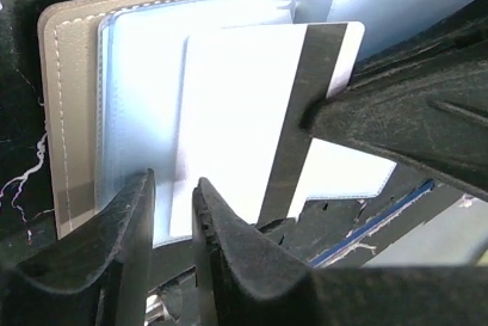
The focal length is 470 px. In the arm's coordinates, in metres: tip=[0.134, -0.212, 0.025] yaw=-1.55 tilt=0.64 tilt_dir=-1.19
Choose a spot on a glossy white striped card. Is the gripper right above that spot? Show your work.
Glossy white striped card: at (238, 121)
Where the gripper would land: (167, 179)
Offset right in the picture ~ 0.022 m
Offset up in the picture ~ 0.017 m
Picture right, in the arm's axes = (cos(yaw), sin(yaw)) = (cos(-1.55), sin(-1.55)) = (0.021, -1.000)
Picture up, in the arm's axes = (-sin(yaw), cos(yaw)) = (1.000, 0.021)
Move = offset right * picture right + offset up * picture up = 0.022 * (0.021, -1.000) + 0.017 * (1.000, 0.021) = (0.017, -0.022) m
Target = tip + move = (0.134, -0.212) + (0.017, -0.022) = (0.151, -0.234) m
Distance to move = sqrt(0.017**2 + (-0.022)**2) = 0.028 m
Lined up (within 0.02 m)? 0.028 >= 0.02, so no
